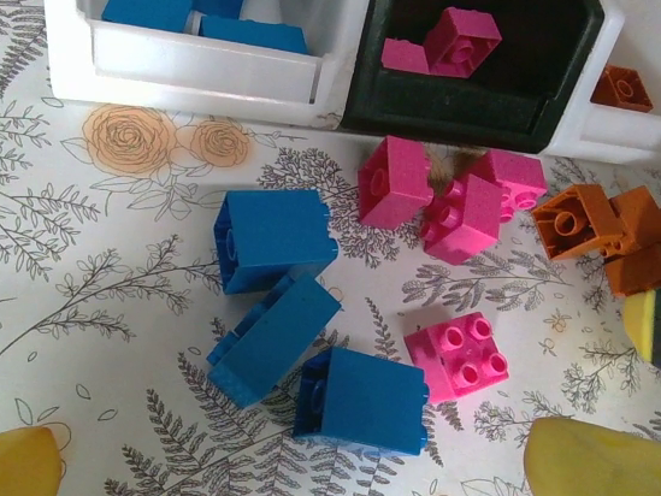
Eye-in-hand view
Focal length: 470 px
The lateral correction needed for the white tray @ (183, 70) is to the left.
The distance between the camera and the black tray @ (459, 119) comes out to 22.9cm.
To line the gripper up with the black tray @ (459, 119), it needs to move 8.4cm right.
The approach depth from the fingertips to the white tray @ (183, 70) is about 13.3cm.
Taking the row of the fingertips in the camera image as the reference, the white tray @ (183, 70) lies above it.
